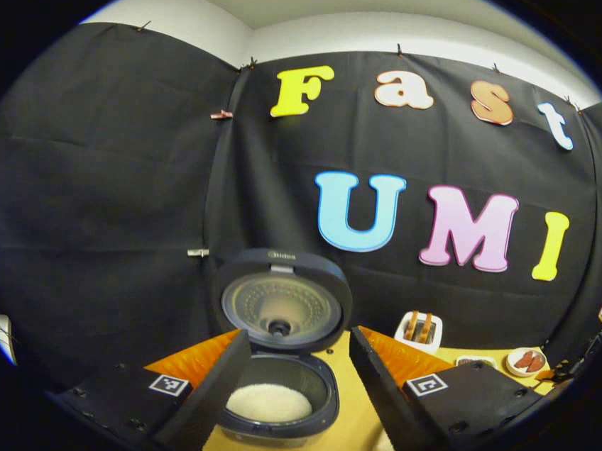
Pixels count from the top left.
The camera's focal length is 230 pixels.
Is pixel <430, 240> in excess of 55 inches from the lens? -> nope
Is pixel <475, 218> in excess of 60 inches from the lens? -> nope
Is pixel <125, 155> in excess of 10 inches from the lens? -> yep
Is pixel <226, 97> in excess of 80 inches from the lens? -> nope
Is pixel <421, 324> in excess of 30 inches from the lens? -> nope
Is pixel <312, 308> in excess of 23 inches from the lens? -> nope
